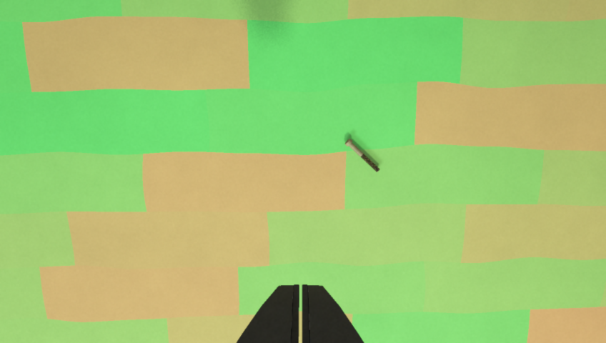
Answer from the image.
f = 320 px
distance from the bolt at [361, 154] to the surface at [357, 188] (cm):
2.2
distance from the surface at [244, 32] to the surface at [51, 268] (cm):
19.4
distance from the surface at [13, 19] to the surface at [594, 279] (cm):
39.7
